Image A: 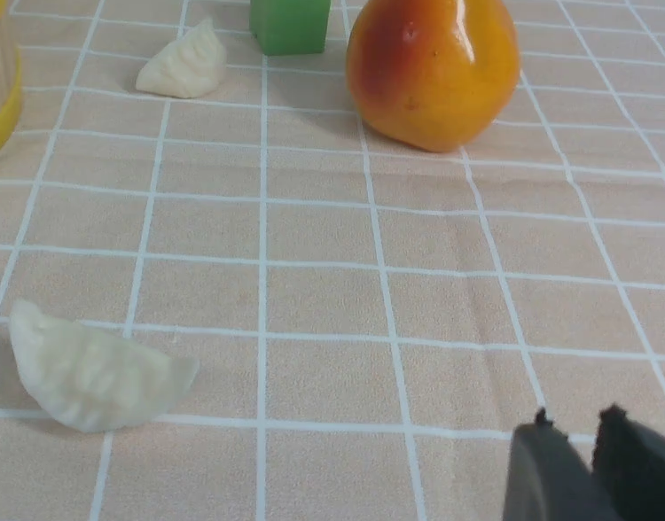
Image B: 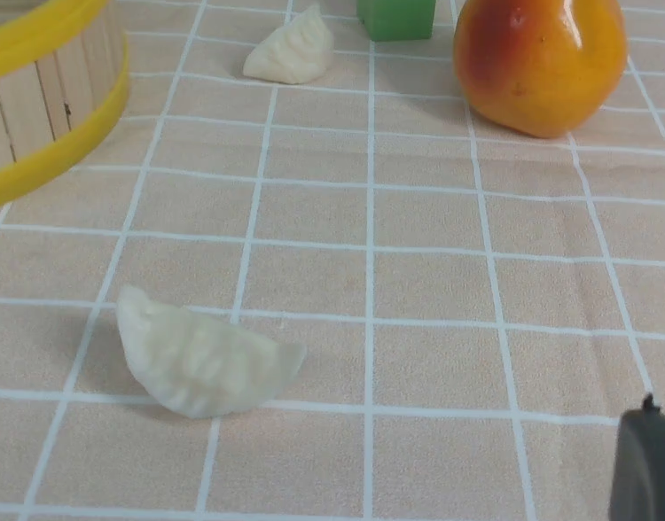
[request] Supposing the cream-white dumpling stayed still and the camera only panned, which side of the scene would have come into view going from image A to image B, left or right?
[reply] Left
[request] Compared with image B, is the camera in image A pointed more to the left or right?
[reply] Right
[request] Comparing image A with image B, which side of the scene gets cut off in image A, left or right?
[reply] Left
